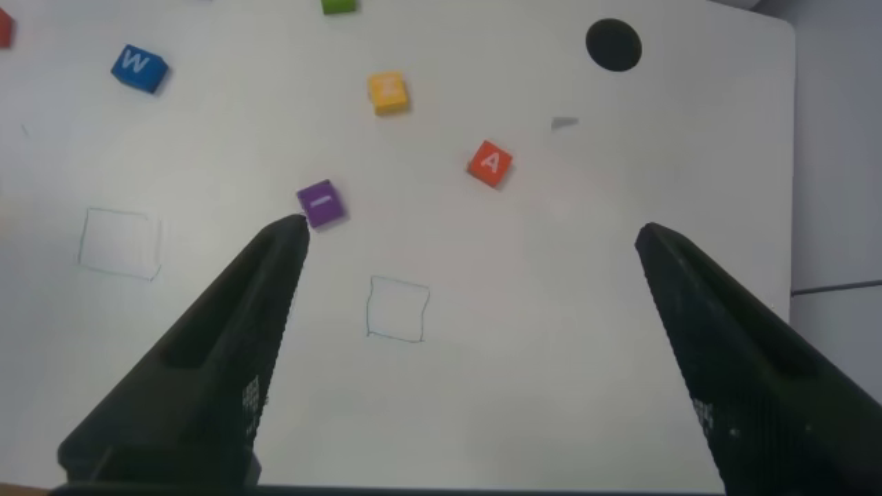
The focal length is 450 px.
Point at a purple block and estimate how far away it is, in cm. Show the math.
Location: (320, 199)
Endpoints: (313, 185), (328, 222)
Apparent size = sqrt((328 - 313)^2 + (222 - 185)^2) = 40 px
Physical size ≈ 3.3 cm
Depth = focal length * physical size / apparent size = 450 * 3.3 / 40 = 37.1 cm
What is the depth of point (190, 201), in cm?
36.8
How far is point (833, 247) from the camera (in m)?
0.404
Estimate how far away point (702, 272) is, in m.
0.102
